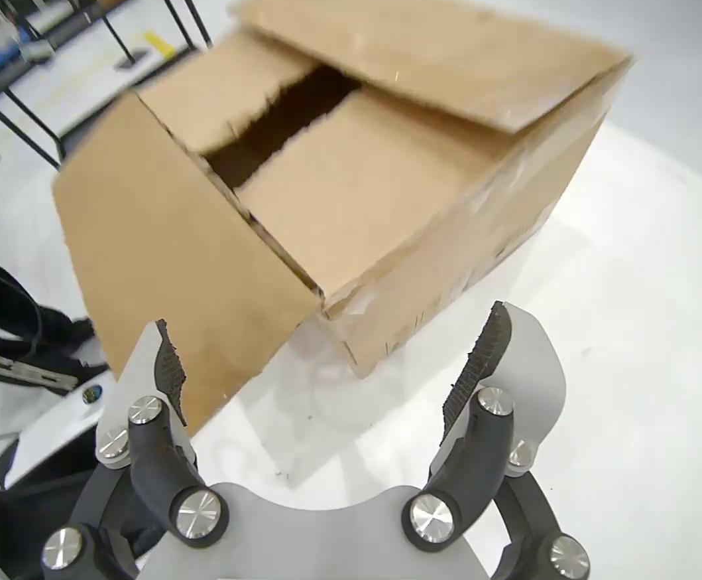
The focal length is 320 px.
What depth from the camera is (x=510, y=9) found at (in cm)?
160.6

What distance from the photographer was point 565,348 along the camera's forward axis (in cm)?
83.3

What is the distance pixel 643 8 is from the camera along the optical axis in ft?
4.727

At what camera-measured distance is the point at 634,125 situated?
3.803ft

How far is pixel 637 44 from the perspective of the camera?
1.340 m

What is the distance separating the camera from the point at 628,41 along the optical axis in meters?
1.359

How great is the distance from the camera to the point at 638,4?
1.461m
